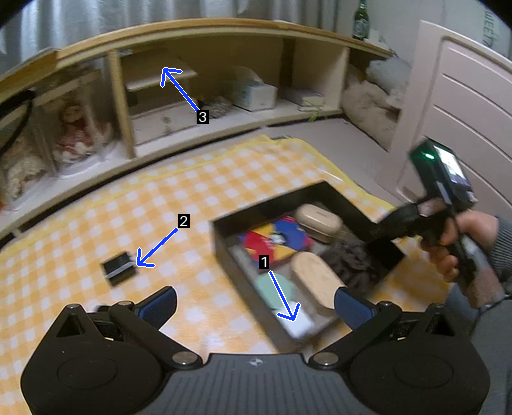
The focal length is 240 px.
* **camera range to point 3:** 423 mm
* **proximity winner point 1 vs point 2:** point 1
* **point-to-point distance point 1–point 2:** 213 mm
